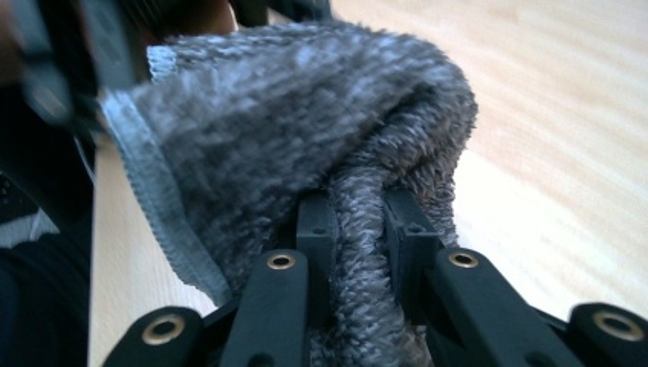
Operator: depth of the surface at (401, 120)
Robot: 9.2 cm
Operator: Please compare the surface at (101, 329) and the surface at (330, 135) and say which is nearer to the camera.
Robot: the surface at (330, 135)
Operator: The surface at (401, 120) to the surface at (321, 187), how far?
Robot: 2.9 cm
Operator: Not the pixel distance, the real one: how far is the surface at (330, 135) from the surface at (101, 329)?
Robot: 16.9 cm
Operator: Depth to the surface at (29, 291), please.
Robot: 24.0 cm
Operator: what is distance of the surface at (259, 121) to the camera
Robot: 7.7 cm
Operator: Of the two, the surface at (321, 187) and the surface at (570, 25), which is closest to the camera?
Robot: the surface at (321, 187)
Operator: How far do you reckon the surface at (29, 291) is from the surface at (570, 25)?
Robot: 51.6 cm
